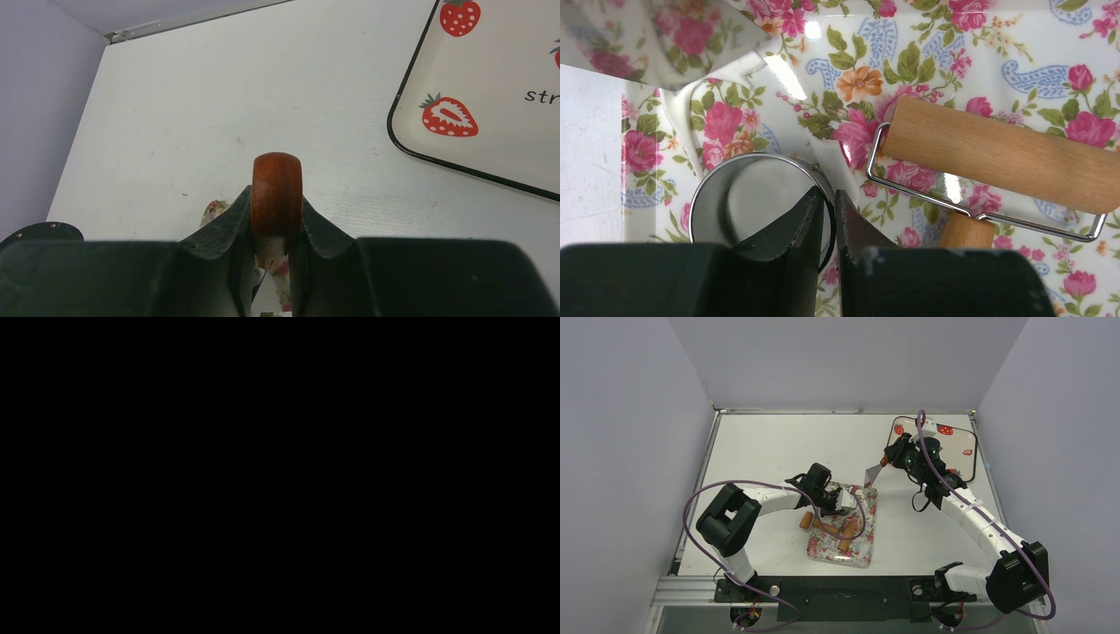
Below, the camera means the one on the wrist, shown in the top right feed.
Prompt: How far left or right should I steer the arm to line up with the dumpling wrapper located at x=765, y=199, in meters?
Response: Left 0.038 m

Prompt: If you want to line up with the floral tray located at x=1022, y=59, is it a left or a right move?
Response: Right

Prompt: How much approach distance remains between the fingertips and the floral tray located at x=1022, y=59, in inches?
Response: 2.3 in

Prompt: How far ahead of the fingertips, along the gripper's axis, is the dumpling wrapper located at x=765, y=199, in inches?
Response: 0.3 in

